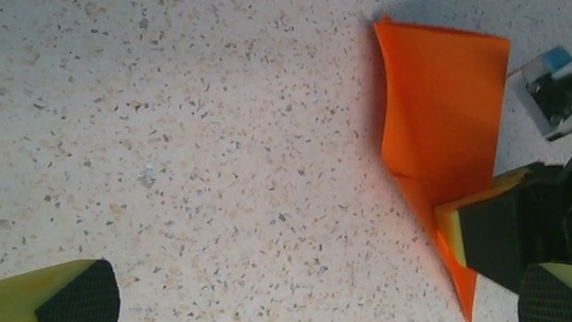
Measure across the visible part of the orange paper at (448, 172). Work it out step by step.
Physical size ≈ 6.7 cm
Endpoints: (386, 164), (492, 178)
Size in pixels = √((492 − 386)² + (178 − 164)²) = 107 px
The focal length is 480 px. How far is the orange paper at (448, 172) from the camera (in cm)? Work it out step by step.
Distance from the camera = focal length × physical size ÷ size in pixels = 480 × 6.7 ÷ 107 = 30.1 cm
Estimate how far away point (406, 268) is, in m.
0.292
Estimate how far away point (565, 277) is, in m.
0.080
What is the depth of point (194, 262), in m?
0.220
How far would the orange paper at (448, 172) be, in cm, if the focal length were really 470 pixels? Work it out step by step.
Distance from the camera = focal length × physical size ÷ size in pixels = 470 × 6.7 ÷ 107 = 29.4 cm
